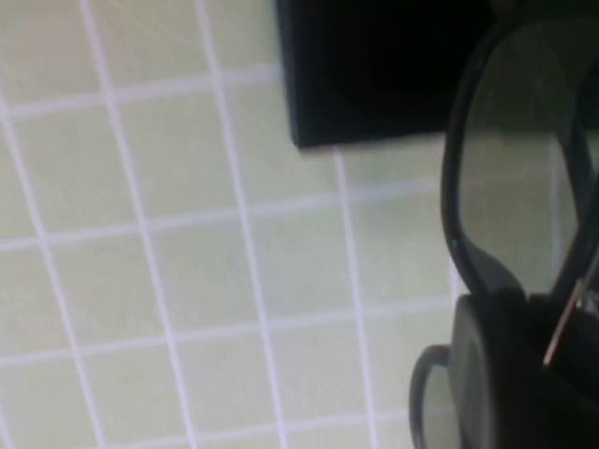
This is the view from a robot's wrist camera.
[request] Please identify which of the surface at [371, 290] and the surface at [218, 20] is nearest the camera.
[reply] The surface at [218, 20].
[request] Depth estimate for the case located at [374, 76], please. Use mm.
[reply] 186 mm.
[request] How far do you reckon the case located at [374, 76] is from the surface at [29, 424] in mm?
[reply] 216 mm.
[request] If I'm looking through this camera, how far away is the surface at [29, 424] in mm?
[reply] 262 mm.
